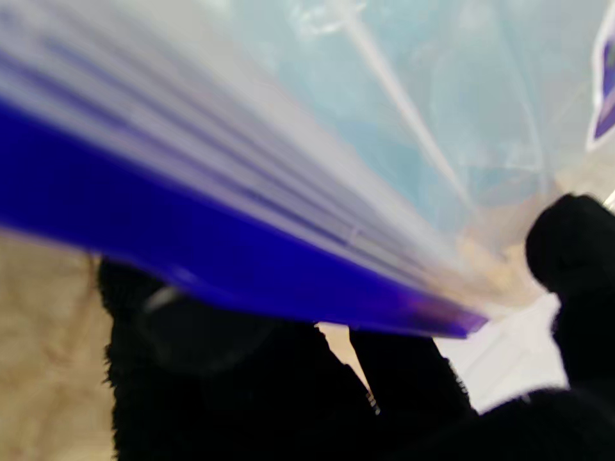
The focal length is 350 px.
| the point at (507, 335) camera depth | 354 mm |
| the point at (82, 401) camera range | 141 mm |
| the point at (483, 387) z distance from camera | 343 mm |
| distant one of the point at (548, 324), the point at (52, 299) | The point at (548, 324) |
